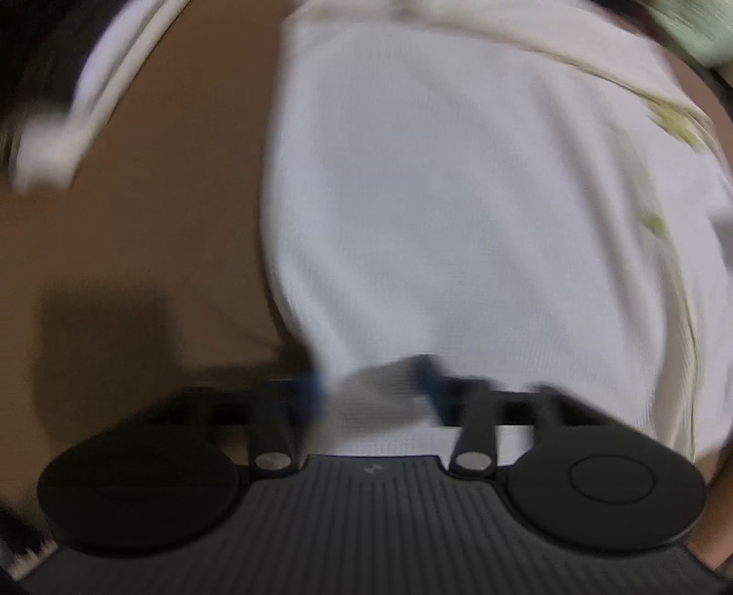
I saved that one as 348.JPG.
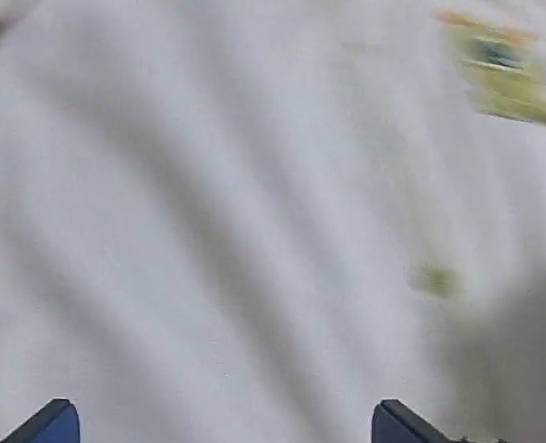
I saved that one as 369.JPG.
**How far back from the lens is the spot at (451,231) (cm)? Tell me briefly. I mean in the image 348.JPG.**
Somewhere near 16.9 cm.

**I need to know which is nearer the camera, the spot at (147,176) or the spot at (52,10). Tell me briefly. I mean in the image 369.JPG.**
The spot at (147,176) is the nearer one.

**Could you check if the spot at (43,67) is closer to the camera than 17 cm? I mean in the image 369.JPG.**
no

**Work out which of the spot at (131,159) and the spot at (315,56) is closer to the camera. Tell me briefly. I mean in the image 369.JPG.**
The spot at (131,159) sits closer.

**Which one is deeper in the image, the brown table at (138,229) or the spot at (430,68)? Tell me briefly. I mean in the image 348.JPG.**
Farther: the spot at (430,68)

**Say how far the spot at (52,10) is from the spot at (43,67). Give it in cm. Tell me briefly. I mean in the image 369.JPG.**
That's roughly 5.7 cm.

